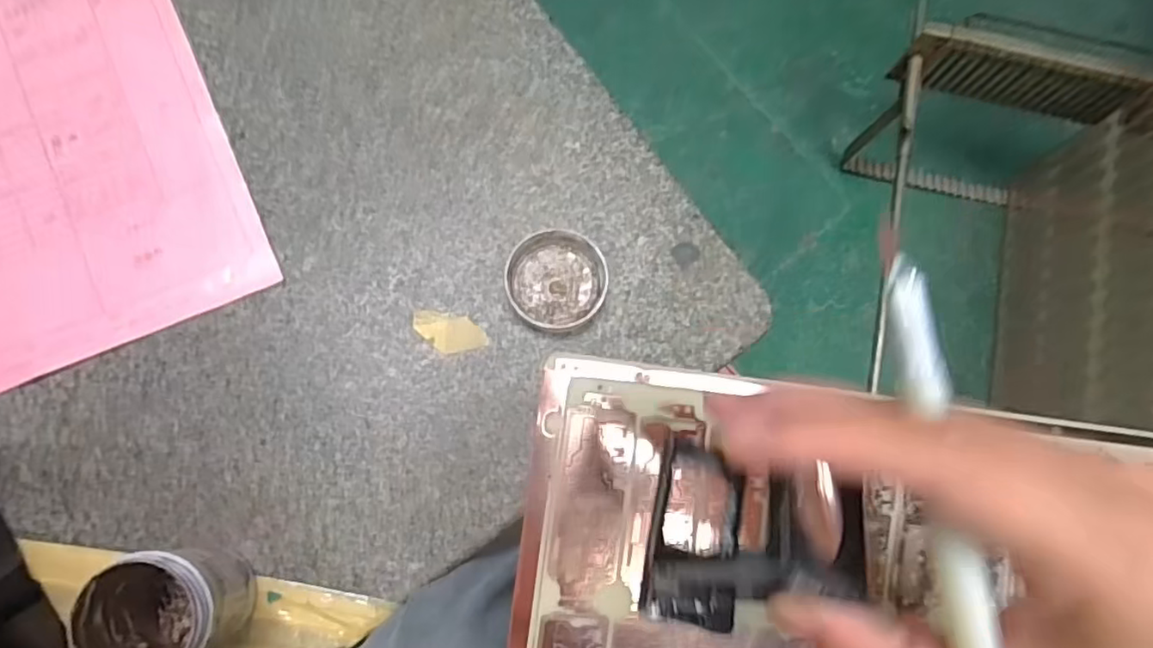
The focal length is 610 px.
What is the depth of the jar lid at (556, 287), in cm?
35.1
